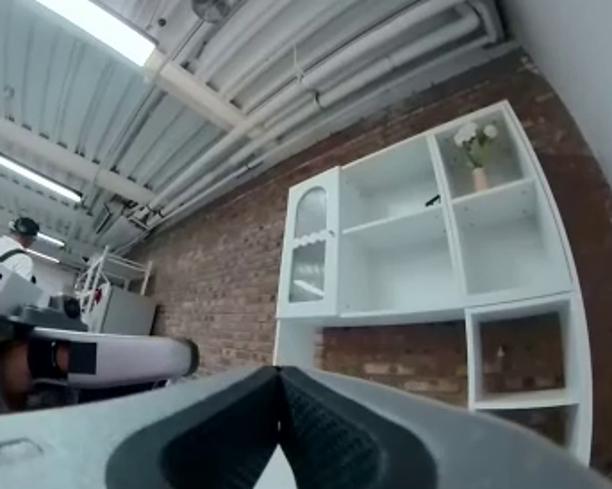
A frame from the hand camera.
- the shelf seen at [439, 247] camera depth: 3 ft
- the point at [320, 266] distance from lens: 4 ft
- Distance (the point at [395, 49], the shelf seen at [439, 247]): 4 ft
